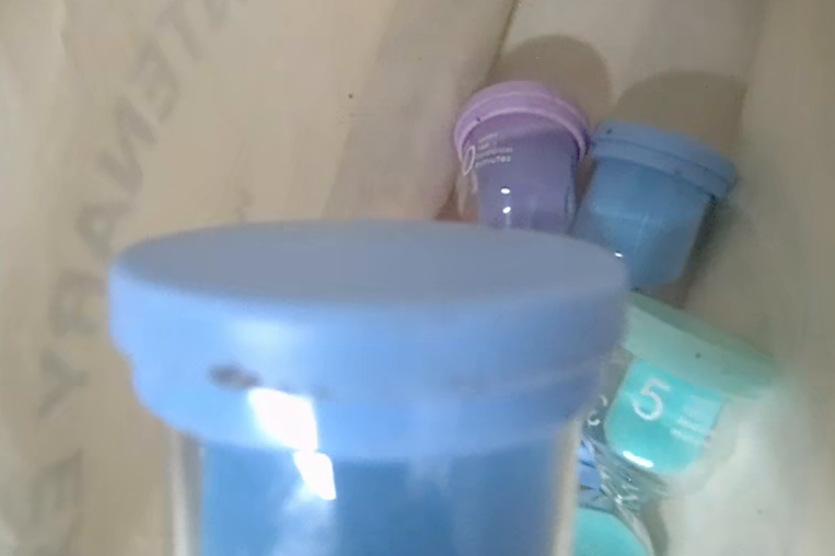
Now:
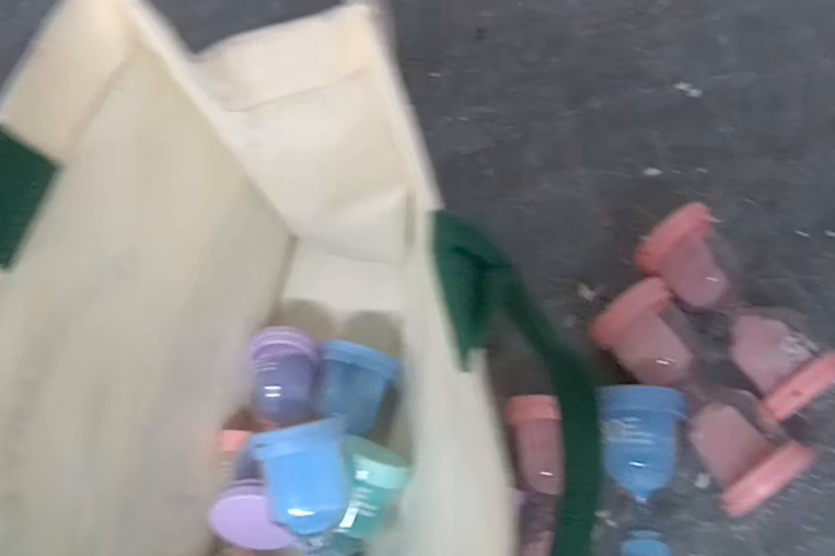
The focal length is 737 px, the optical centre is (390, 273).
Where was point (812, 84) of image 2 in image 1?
out of view
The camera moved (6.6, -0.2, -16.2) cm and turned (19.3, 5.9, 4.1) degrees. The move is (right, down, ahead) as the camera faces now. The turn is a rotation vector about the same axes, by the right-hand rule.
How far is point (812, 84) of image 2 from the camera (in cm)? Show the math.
In image 1: out of view, so can't triangulate
Depth by eye ≈ 41.4 cm
